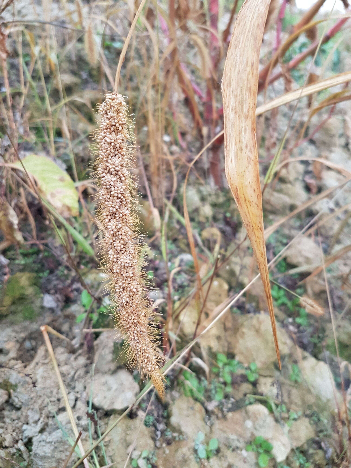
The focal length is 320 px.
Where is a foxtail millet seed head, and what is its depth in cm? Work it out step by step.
Location: (123, 240)
Edge pixels: (106, 95), (160, 395)
Span in pixels = sqrt((160 - 106)^2 + (395 - 95)^2) = 305 px
Real span ≈ 15.3 cm
Distance = focal length * real span / span in pixels = 320 * 15.3 / 305 = 16.1 cm
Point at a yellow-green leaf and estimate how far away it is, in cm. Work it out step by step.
Location: (52, 183)
Edge pixels: (26, 156), (77, 214)
Span in pixels = sqrt((77 - 26)^2 + (214 - 156)^2) = 77 px
Real span ≈ 5.4 cm
Distance = focal length * real span / span in pixels = 320 * 5.4 / 77 = 22.4 cm
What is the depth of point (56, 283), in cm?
27.7
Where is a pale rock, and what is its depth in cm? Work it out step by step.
Location: (249, 429)
Edge pixels: (212, 427), (288, 438)
Span in pixels = sqrt((288 - 212)^2 + (438 - 427)^2) = 77 px
Real span ≈ 5.8 cm
Distance = focal length * real span / span in pixels = 320 * 5.8 / 77 = 24.1 cm
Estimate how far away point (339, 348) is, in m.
0.296
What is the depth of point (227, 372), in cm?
27.0
